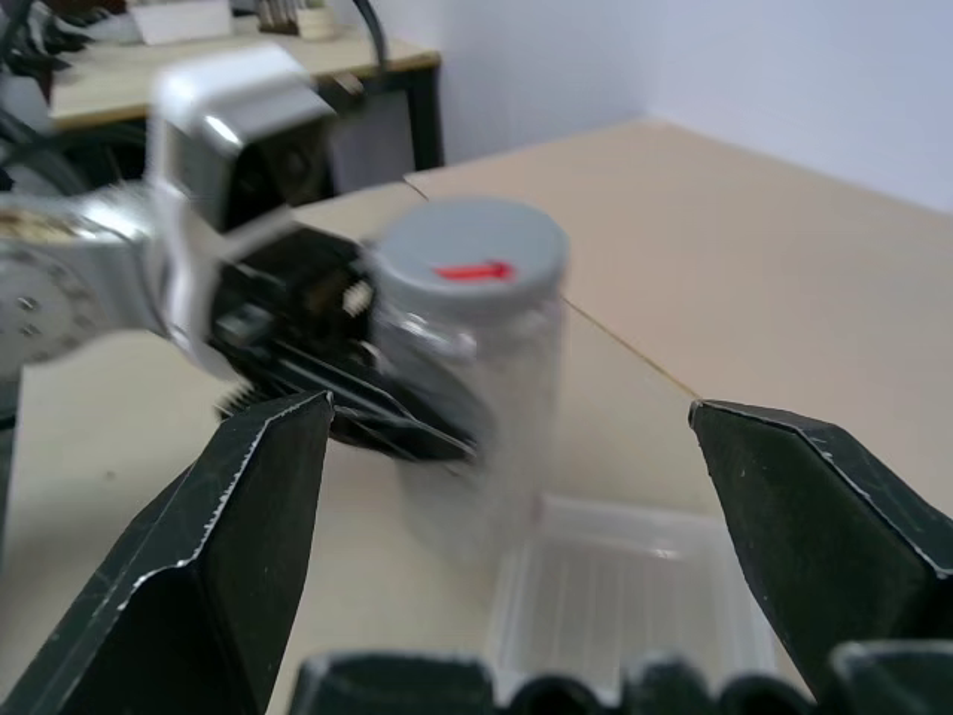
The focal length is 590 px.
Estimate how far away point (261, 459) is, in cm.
7.1
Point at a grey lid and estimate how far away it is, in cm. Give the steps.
Position in the image: (478, 259)
Edges: (374, 258), (566, 258)
Apparent span = 566 - 374 = 192 px
Real span ≈ 4.8 cm
Distance from the camera = focal length · real span / apparent span = 590 · 4.8 / 192 = 14.8 cm
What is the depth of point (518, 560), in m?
0.295
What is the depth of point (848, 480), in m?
0.066
